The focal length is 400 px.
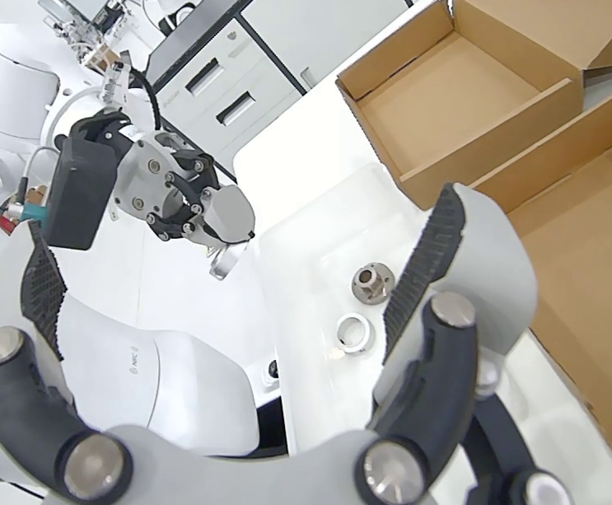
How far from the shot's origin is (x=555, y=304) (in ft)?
1.34

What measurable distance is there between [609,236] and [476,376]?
1.391 ft

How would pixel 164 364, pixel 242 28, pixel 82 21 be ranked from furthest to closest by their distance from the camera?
pixel 82 21
pixel 242 28
pixel 164 364

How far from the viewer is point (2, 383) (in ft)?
0.23

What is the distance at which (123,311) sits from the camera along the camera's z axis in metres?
2.62

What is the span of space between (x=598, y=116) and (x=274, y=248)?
403mm

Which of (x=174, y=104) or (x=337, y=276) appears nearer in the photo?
(x=337, y=276)

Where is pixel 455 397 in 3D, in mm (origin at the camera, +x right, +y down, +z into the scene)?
(24, 24, 70)

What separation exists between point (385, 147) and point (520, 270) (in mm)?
587

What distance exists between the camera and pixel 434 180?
503mm

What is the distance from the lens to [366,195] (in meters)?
0.54

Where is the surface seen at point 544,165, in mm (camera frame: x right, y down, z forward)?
(249, -92, 437)

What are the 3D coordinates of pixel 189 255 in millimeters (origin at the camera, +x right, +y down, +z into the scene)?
(-741, 29, 2397)

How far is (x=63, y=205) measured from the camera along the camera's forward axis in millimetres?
215

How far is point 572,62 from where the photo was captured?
1.447 feet

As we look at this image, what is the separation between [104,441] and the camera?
0.188 feet

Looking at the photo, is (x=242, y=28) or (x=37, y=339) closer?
(x=37, y=339)

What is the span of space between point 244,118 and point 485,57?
2.098 feet

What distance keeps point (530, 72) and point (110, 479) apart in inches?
24.63

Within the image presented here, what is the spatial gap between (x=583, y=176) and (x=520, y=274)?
449mm

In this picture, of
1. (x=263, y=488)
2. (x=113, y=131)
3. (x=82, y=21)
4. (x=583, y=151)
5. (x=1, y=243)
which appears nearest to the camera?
(x=263, y=488)

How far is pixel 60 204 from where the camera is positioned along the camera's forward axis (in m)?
0.21

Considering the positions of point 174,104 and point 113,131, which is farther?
point 174,104
